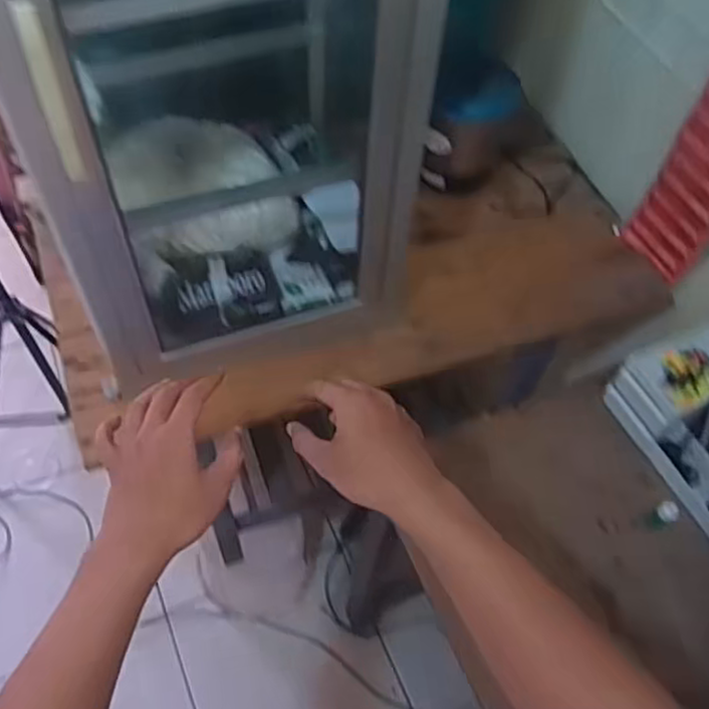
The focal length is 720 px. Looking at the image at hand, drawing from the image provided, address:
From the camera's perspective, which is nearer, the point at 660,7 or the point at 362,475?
the point at 362,475

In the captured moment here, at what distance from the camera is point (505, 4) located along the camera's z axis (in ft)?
3.407

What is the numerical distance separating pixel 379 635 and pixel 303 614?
16.0 cm

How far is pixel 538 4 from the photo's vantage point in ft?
3.421

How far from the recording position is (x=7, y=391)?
1.487 meters

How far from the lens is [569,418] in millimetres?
929

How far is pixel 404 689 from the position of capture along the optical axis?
4.683 ft

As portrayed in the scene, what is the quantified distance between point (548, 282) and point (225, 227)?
1.537 ft

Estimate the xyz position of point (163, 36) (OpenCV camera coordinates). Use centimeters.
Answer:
(-21.9, -35.9, 80.5)

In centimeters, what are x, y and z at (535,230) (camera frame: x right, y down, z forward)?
(24.8, -17.3, 102.9)

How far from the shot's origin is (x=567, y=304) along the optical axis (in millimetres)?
1035

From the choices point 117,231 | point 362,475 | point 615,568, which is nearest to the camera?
point 362,475

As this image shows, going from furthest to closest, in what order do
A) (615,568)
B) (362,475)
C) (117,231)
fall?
(615,568), (117,231), (362,475)

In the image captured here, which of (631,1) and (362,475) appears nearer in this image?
(362,475)

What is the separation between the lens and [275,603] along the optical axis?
1508 millimetres

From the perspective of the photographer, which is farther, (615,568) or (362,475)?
(615,568)

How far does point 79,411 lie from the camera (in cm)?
82.2

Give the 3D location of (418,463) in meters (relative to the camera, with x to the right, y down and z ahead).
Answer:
(0.043, 0.078, 0.524)

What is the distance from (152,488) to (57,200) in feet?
0.832

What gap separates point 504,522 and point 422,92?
50.6 centimetres

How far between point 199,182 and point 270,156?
0.363 feet

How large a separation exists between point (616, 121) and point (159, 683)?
1288mm

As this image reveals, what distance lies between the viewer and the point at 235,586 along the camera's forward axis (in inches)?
59.39
